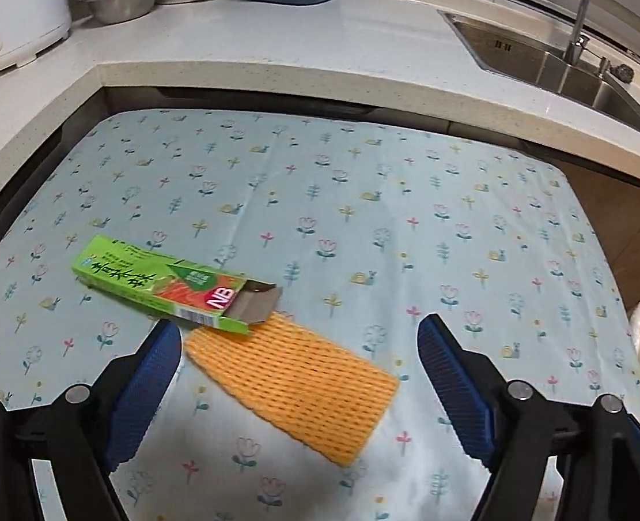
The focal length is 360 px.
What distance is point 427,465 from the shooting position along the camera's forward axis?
19.8cm

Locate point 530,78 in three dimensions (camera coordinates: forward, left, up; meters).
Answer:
(0.743, -0.584, 0.469)

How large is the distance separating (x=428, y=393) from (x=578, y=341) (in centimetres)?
16.2

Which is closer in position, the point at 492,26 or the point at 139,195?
the point at 139,195

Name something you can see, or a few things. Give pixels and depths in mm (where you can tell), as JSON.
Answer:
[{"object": "stainless sink", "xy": [560, 60], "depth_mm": 668}, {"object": "white rice cooker", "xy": [7, 12]}, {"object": "orange foam mesh sleeve", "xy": [295, 384]}, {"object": "speckled pale stone counter", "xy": [353, 38], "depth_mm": 454}, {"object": "smooth light-blue tablecloth", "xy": [353, 206], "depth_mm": 334}, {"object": "flat green cardboard box", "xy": [175, 289], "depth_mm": 226}]

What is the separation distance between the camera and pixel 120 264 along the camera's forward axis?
25.3 cm

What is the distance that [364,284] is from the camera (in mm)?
281

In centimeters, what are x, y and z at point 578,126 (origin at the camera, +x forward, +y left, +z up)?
(37.9, -37.3, 17.6)

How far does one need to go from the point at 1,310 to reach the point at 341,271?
0.317 metres

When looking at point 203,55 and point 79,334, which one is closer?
point 79,334

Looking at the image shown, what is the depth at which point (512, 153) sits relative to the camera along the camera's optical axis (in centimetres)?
42.4

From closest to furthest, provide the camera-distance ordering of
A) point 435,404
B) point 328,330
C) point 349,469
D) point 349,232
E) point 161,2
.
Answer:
point 349,469
point 435,404
point 328,330
point 349,232
point 161,2

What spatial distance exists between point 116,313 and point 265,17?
53.8 cm

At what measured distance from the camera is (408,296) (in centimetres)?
27.7

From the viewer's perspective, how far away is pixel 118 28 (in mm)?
476

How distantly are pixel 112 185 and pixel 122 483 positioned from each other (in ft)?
0.976

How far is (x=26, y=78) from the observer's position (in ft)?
1.170

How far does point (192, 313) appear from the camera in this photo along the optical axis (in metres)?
0.215
